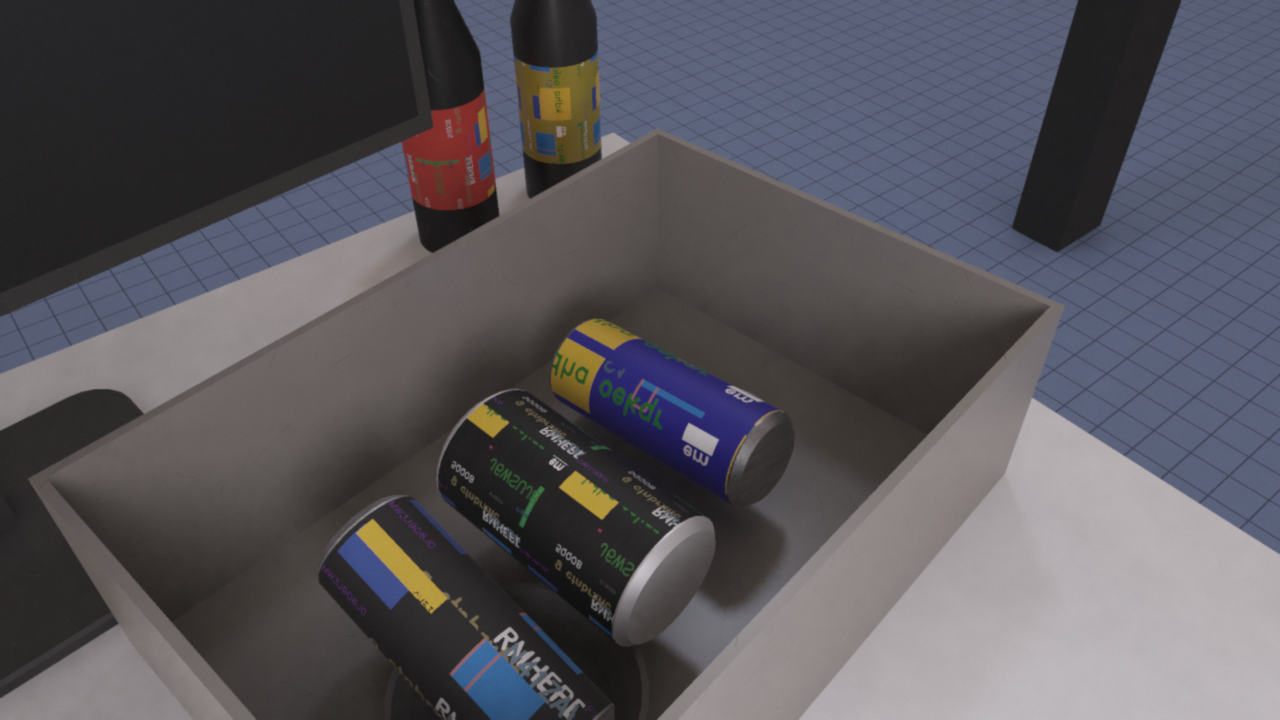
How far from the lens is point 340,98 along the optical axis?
0.528m

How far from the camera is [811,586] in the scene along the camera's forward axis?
365 mm

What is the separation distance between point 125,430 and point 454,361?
18.0cm

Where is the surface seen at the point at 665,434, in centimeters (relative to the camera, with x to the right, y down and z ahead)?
(1.3, 3.7, 49.9)

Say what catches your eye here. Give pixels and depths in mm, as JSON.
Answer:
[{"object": "can", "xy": [576, 515], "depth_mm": 419}]

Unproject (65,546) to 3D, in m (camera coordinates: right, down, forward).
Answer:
(-0.294, 0.096, 0.509)

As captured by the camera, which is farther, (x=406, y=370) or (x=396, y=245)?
(x=396, y=245)

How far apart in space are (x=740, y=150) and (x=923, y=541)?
1.613m

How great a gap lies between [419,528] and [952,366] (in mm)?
294

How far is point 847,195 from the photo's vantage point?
187.6 cm

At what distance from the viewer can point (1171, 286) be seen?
5.451 ft

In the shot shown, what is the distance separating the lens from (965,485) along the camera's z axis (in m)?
0.489

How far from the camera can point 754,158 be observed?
1980 millimetres

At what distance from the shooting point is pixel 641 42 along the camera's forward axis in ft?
7.829

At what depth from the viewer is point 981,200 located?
186.1cm

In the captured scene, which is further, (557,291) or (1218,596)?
(557,291)

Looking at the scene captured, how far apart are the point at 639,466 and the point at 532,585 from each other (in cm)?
11.4

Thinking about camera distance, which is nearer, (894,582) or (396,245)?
(894,582)
